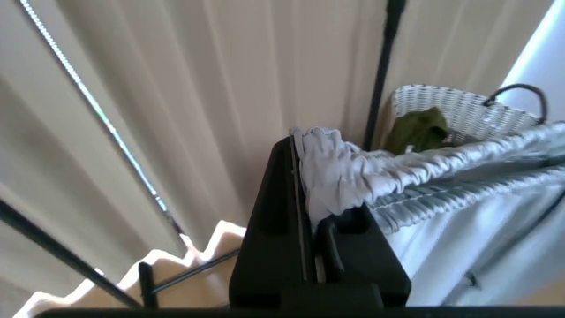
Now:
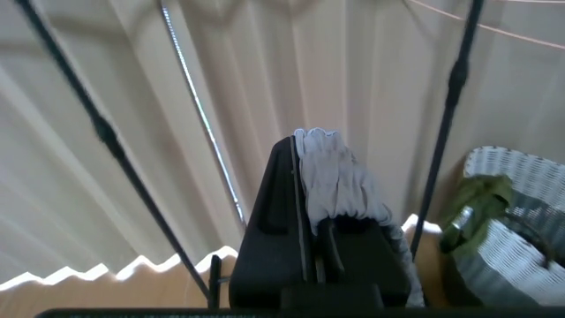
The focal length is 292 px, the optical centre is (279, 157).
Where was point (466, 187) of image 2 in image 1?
[402, 126]
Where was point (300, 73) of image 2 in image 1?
[209, 18]
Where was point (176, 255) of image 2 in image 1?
[88, 278]
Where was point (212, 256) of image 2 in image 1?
[138, 265]
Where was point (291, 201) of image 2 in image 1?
on the gripper
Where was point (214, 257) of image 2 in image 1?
[142, 265]
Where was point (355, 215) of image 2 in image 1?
on the gripper
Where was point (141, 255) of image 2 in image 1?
[36, 293]
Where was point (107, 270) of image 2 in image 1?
out of view
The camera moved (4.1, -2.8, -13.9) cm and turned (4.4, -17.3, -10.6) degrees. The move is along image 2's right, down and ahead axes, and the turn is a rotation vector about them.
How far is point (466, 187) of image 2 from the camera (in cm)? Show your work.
Match in image 1: (402, 126)
Lens distortion: small
Corrected for the turn = (402, 126) rotated by (-4.4, 17.3, 10.6) degrees = (527, 182)
Parallax in x = 527 - 466 = 61 px
Pixels from centre = 527 - 279 = 248 px
Depth = (focal length · move right - pixels from centre · move ahead) / parallax = (292 · 4.1 - 248 · (-13.9)) / 61 = (1197.2 - (-3447.2)) / 61 = 4644.4 / 61 = 76.1 cm
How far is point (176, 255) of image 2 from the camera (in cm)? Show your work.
Match in image 1: (88, 278)
Lens distortion: small
Corrected for the turn = (88, 278) rotated by (-4.4, 17.3, 10.6) degrees = (174, 260)
Parallax in y = 260 - 255 = 5 px, too small to triangulate
Depth ≈ 128.2 cm
